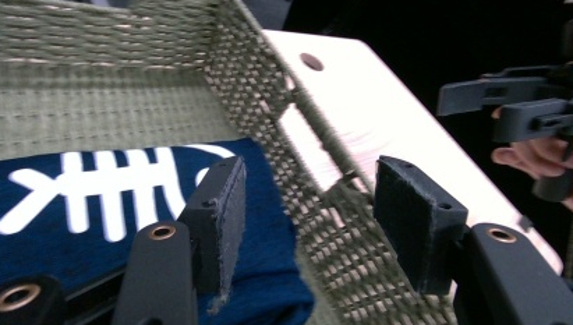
* **closer to camera (the woven basket at x=317, y=202 vs the folded navy shirt at x=113, y=222):** folded navy shirt
* **measured depth of the wooden table at x=379, y=110 (centimeters):** 55.7
* **sensor-to-point at x=87, y=257 distance (centimeters):** 17.3
* **the point at x=444, y=141 / the wooden table at x=379, y=110 distance (centimeters):** 16.3
* **estimated depth of the point at x=4, y=182 (centimeters):** 16.7
